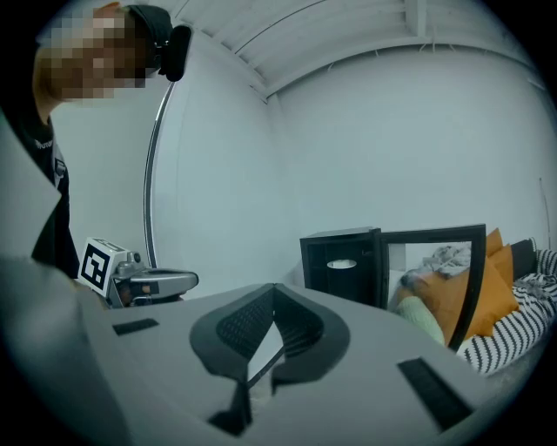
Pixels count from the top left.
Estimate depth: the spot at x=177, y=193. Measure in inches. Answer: 20.5
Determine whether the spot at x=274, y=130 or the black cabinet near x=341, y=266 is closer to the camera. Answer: black cabinet near x=341, y=266
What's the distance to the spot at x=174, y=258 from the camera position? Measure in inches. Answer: 18.9
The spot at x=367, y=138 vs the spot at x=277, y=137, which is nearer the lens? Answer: spot at x=367, y=138
